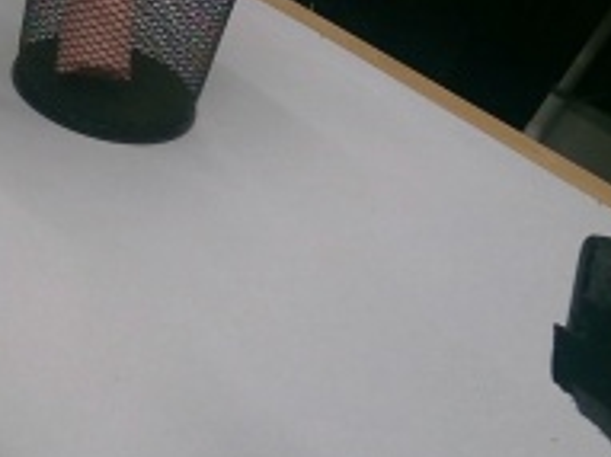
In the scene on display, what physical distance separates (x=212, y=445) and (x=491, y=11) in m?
1.689

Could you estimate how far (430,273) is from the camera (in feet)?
0.959

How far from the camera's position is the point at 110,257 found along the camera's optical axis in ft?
0.729

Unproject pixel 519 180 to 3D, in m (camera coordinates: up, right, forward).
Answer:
(0.027, 0.116, 0.405)

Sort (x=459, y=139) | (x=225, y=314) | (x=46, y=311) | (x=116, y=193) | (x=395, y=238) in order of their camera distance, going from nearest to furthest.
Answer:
(x=46, y=311), (x=225, y=314), (x=116, y=193), (x=395, y=238), (x=459, y=139)

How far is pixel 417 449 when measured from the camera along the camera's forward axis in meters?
0.211

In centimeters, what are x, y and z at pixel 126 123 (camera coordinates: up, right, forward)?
(4.3, -7.4, 27.8)

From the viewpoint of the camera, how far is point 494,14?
5.589 feet

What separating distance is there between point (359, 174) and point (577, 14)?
4.679 ft

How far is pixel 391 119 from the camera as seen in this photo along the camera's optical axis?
0.407 metres

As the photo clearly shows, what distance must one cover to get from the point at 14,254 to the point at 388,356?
0.127m

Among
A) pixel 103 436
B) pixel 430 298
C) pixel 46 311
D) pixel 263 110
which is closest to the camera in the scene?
pixel 103 436

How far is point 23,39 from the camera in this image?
0.903 feet

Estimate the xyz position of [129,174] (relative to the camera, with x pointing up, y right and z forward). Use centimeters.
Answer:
(2.1, -6.9, 26.4)

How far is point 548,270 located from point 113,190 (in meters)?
0.200

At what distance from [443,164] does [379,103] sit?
0.199 ft

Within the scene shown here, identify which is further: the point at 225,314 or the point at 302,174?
the point at 302,174

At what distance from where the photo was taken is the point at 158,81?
0.900 ft

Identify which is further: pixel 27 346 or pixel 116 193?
pixel 116 193

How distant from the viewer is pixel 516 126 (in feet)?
5.604

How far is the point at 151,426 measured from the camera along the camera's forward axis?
0.178m

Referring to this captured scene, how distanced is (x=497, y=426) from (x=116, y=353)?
4.88 inches

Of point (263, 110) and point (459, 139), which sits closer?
point (263, 110)
